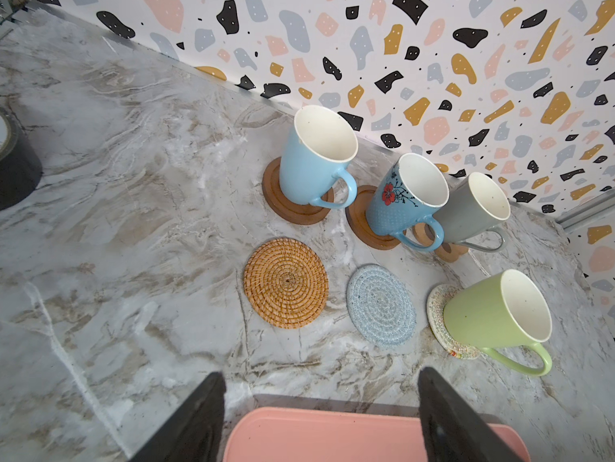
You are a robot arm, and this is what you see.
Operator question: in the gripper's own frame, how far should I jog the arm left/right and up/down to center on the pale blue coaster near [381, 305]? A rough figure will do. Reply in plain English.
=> To center the pale blue coaster near [381, 305] on the tool axis, the gripper moves 9 centimetres to the right and 16 centimetres down.
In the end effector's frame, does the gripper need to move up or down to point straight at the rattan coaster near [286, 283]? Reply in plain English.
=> In the gripper's frame, the vertical direction toward the rattan coaster near [286, 283] is down.
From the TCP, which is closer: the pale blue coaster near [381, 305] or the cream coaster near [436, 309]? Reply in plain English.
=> Pretty sure it's the pale blue coaster.
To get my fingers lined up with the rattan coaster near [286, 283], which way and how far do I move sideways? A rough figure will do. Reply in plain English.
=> From here, 4 centimetres to the left.
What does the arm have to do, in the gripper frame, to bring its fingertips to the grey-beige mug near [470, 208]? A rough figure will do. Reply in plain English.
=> In gripper coordinates, the offset from the fingertips to the grey-beige mug near [470, 208] is 23 centimetres to the right, 6 centimetres down and 31 centimetres forward.
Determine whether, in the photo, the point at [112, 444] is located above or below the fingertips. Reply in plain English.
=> In the photo, the point at [112, 444] is below the fingertips.
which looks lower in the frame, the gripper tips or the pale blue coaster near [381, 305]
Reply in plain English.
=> The gripper tips are lower in the frame.
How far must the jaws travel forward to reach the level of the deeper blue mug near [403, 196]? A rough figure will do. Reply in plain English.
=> Around 26 centimetres to go.
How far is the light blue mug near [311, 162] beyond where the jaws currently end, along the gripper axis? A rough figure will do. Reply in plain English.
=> Around 25 centimetres forward.
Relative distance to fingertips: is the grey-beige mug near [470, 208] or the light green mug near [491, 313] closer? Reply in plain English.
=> The closer one is the light green mug.
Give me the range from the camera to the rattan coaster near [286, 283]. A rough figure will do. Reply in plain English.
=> The rattan coaster near [286, 283] sits about 33 centimetres away.
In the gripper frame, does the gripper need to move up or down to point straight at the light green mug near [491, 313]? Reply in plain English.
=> In the gripper's frame, pointing straight at the light green mug near [491, 313] requires the gripper to move down.
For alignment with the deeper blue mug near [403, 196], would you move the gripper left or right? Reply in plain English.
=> Right, judging by the image.
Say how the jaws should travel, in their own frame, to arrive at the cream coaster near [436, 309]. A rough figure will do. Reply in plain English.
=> The hand-frame displacement from the fingertips to the cream coaster near [436, 309] is 18 centimetres to the right, 19 centimetres down and 25 centimetres forward.
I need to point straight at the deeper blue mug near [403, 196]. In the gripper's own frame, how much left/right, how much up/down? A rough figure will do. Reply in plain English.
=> To line the gripper up with the deeper blue mug near [403, 196] in its own frame, it should move 11 centimetres to the right and 3 centimetres down.
